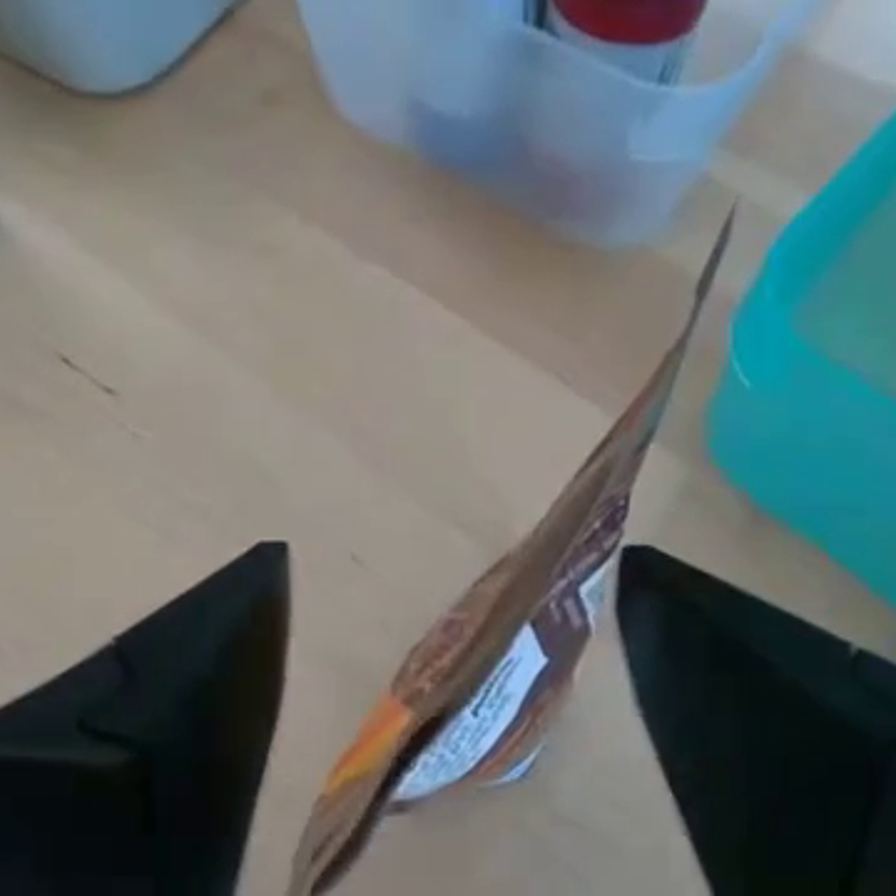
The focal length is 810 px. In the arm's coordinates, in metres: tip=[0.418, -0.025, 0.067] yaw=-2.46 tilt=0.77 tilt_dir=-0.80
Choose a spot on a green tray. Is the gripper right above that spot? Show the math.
Green tray: pixel (889, 449)
Where the gripper would land: (464, 664)
Error right in the picture ≈ 0.075 m
Error up in the picture ≈ 0.028 m
Picture right, in the arm's axes = (cos(yaw), sin(yaw)) = (cos(-2.46), sin(-2.46)) = (-0.777, -0.630)
Picture up, in the arm's axes = (-sin(yaw), cos(yaw)) = (0.630, -0.777)
Move = error right · picture right + error up · picture up = 0.075 · (-0.777, -0.630) + 0.028 · (0.630, -0.777) = (-0.041, -0.069) m
New position = tip + move = (0.418, -0.025) + (-0.041, -0.069) = (0.377, -0.094) m
Distance to move = √((-0.041)² + (-0.069)²) = 0.080 m
Lined up (within 0.02 m)? 0.080 ≥ 0.02, so no
